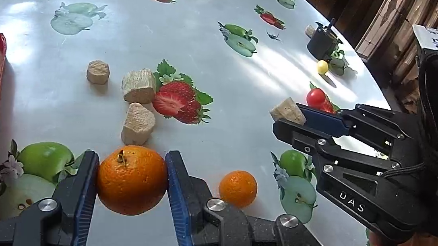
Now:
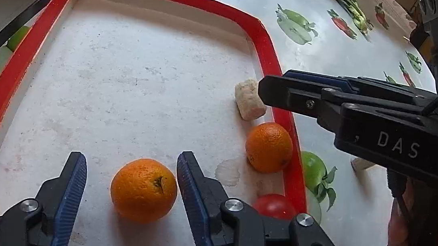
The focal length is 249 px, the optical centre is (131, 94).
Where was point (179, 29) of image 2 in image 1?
out of view
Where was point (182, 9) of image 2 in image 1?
out of view
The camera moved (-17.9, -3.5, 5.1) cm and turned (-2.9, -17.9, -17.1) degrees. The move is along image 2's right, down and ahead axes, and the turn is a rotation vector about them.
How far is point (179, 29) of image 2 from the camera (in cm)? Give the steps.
In image 1: out of view, so can't triangulate
Depth by eye ≈ 24.2 cm
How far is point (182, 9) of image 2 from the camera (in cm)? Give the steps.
In image 1: out of view, so can't triangulate
Depth by eye ≈ 25.0 cm
